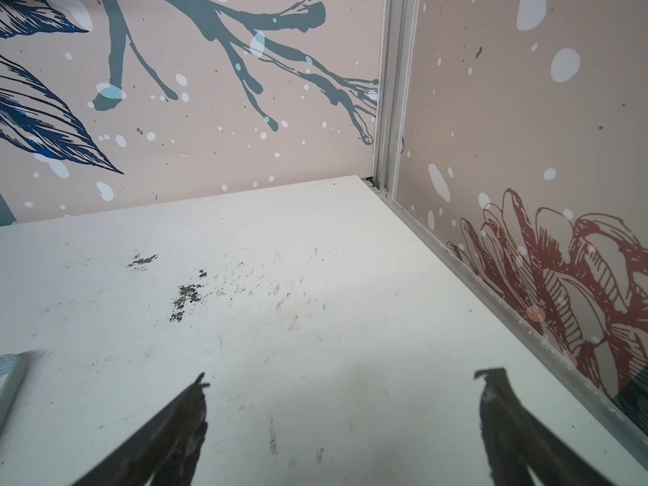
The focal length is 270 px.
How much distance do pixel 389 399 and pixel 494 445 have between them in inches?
5.23

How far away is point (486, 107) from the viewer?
29.2 cm

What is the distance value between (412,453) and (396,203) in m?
0.417

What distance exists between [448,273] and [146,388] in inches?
11.69

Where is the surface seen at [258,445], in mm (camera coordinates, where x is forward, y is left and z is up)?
(186, 42, -125)

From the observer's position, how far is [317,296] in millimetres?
287

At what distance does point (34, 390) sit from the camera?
223mm

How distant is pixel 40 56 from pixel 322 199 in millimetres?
375

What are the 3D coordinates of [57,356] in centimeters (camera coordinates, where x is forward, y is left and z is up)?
(24.5, 21.8, -8.8)

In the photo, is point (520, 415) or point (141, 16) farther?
point (141, 16)

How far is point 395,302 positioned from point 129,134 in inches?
16.67

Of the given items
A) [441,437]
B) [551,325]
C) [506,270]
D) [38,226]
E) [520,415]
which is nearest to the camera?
[520,415]

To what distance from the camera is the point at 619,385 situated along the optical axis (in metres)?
0.223

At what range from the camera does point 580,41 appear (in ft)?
0.647

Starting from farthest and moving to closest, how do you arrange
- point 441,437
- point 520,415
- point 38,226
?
point 38,226 → point 441,437 → point 520,415

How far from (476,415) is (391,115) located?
1.396 feet

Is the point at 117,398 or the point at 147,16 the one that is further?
the point at 147,16

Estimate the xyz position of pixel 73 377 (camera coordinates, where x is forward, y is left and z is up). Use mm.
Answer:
(229, 193, -98)

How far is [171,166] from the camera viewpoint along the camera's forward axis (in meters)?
0.445

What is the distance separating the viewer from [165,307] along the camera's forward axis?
0.923 ft

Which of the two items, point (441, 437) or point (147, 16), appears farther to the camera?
point (147, 16)

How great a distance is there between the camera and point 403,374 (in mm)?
218

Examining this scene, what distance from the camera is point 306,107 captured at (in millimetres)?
452
